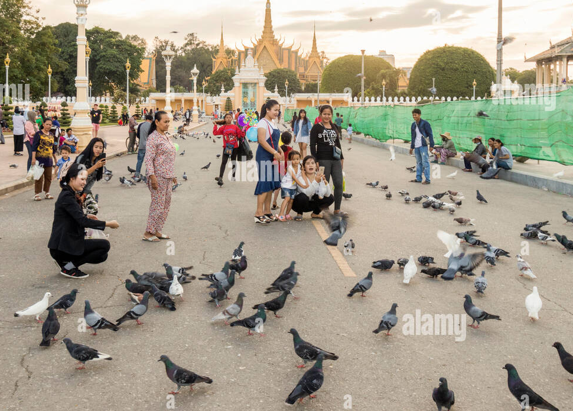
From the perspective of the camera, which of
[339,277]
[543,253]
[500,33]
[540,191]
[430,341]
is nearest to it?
[430,341]

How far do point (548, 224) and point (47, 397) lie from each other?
8309 mm

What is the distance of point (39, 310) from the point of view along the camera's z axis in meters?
4.97

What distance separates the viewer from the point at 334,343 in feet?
15.4

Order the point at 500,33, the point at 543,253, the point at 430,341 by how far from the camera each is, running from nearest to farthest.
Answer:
the point at 430,341 → the point at 543,253 → the point at 500,33

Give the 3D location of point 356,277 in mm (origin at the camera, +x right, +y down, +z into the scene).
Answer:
(736, 763, 6612)

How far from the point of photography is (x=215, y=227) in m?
9.35

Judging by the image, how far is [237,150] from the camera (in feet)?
48.4

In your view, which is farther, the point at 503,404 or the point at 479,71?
the point at 479,71

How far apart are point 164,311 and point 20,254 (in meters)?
2.97

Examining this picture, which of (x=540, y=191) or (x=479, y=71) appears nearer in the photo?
(x=540, y=191)

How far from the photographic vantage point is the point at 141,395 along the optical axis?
3.76m

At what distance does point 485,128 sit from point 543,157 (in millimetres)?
3668

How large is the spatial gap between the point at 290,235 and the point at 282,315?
3512mm

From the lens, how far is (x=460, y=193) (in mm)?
13308

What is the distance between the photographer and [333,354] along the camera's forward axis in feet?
13.5

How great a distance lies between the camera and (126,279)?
6303 millimetres

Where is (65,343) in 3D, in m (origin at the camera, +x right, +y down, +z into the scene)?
(-1.46, 0.91, 4.05)

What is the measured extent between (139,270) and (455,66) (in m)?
76.1

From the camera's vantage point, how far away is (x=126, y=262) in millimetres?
7129

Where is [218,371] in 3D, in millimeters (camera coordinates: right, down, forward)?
(-451, 1108, 4144)

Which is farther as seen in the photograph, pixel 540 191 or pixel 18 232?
pixel 540 191

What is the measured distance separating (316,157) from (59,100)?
73736 mm
